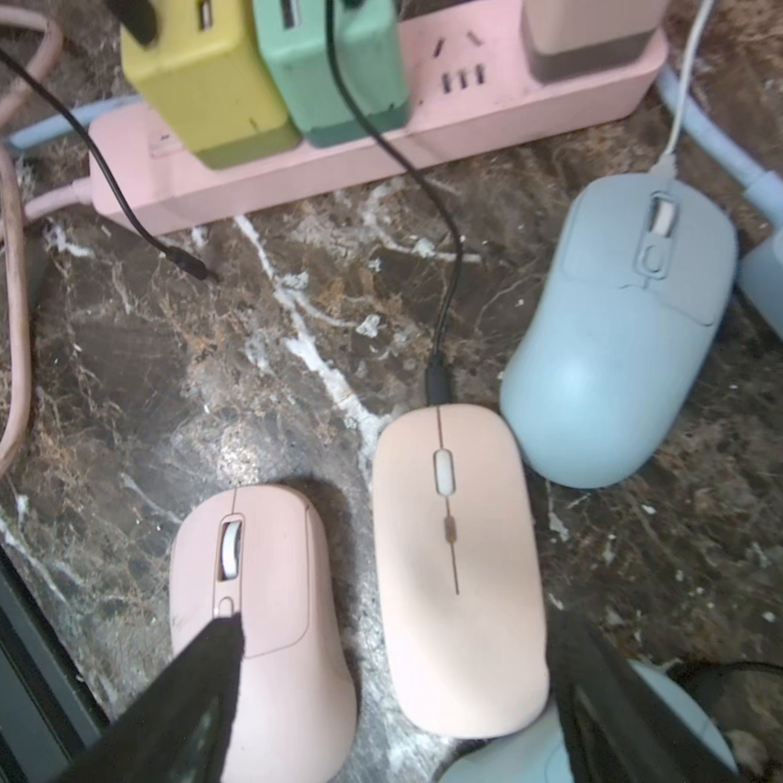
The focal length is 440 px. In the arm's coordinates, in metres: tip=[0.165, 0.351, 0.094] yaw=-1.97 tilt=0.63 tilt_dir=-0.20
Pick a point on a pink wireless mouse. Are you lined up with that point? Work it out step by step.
Pink wireless mouse: at (457, 545)
Where the gripper would land if it went straight down: (421, 572)
Error right in the picture ~ 0.013 m
Error up in the picture ~ 0.009 m
Picture right, in the arm's axes = (cos(yaw), sin(yaw)) = (cos(-1.97), sin(-1.97)) = (-0.389, -0.921)
Picture up, in the arm's axes = (-sin(yaw), cos(yaw)) = (0.921, -0.389)
Move = error right * picture right + error up * picture up = 0.013 * (-0.389, -0.921) + 0.009 * (0.921, -0.389) = (0.003, -0.015) m
Target = tip + move = (0.165, 0.351) + (0.003, -0.015) = (0.168, 0.336) m
Length of the move = sqrt(0.003**2 + (-0.015)**2) = 0.015 m
Lined up (within 0.02 m)? 0.015 < 0.02, so yes
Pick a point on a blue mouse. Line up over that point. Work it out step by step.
Blue mouse: at (609, 357)
Where the gripper would land if it went straight down: (421, 572)
Error right in the picture ~ 0.062 m
Error up in the picture ~ 0.066 m
Picture right, in the arm's axes = (cos(yaw), sin(yaw)) = (cos(-1.97), sin(-1.97)) = (-0.389, -0.921)
Picture up, in the arm's axes = (-sin(yaw), cos(yaw)) = (0.921, -0.389)
Move = error right * picture right + error up * picture up = 0.062 * (-0.389, -0.921) + 0.066 * (0.921, -0.389) = (0.037, -0.083) m
Target = tip + move = (0.165, 0.351) + (0.037, -0.083) = (0.202, 0.268) m
Length of the move = sqrt(0.037**2 + (-0.083)**2) = 0.091 m
Lined up before the move (within 0.02 m)? 0.091 >= 0.02, so no
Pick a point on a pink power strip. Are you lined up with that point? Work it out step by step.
Pink power strip: at (483, 107)
Where the gripper would land if it went straight down: (421, 572)
Error right in the picture ~ 0.025 m
Error up in the picture ~ 0.157 m
Picture right, in the arm's axes = (cos(yaw), sin(yaw)) = (cos(-1.97), sin(-1.97)) = (-0.389, -0.921)
Picture up, in the arm's axes = (-sin(yaw), cos(yaw)) = (0.921, -0.389)
Move = error right * picture right + error up * picture up = 0.025 * (-0.389, -0.921) + 0.157 * (0.921, -0.389) = (0.135, -0.084) m
Target = tip + move = (0.165, 0.351) + (0.135, -0.084) = (0.300, 0.267) m
Length of the move = sqrt(0.135**2 + (-0.084)**2) = 0.159 m
Lined up (within 0.02 m)? 0.159 >= 0.02, so no
